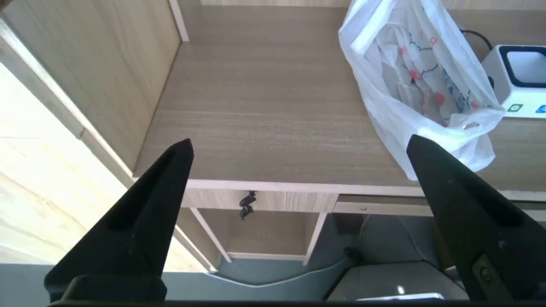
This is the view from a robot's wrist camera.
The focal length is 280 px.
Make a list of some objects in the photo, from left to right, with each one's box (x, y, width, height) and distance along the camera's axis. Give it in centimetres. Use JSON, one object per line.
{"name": "white plastic bag", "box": [339, 0, 166, 180], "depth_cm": 53.1}
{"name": "white electronic device", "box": [482, 45, 64, 74], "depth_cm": 45.8}

